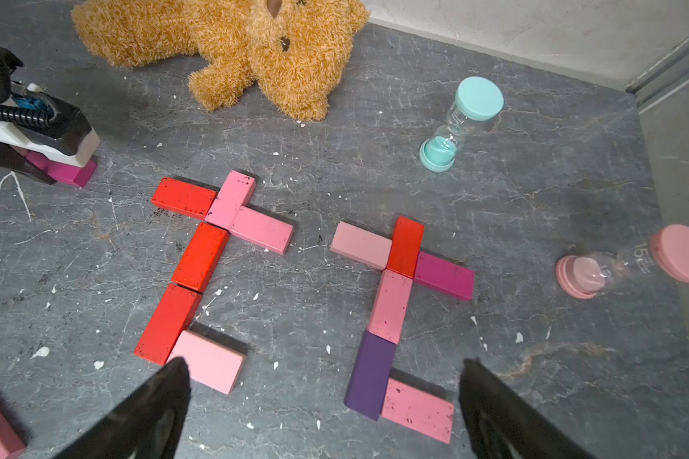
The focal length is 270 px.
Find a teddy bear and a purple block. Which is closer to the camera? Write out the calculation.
Teddy bear: pixel (273, 26), depth ≈ 27.6 cm
Purple block: pixel (365, 393), depth ≈ 23.8 cm
Comparison: 23.8 < 27.6
Answer: purple block
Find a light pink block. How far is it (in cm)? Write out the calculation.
Location: (414, 409)
Edge pixels: (385, 397), (452, 424)
Size in pixels = √((452 - 385)² + (424 - 397)²) = 72 px
Physical size ≈ 6.1 cm
Distance from the camera = focal length · physical size / size in pixels = 270 · 6.1 / 72 = 22.9 cm
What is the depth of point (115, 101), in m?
0.341
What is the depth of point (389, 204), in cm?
32.0
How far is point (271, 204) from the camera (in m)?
0.309
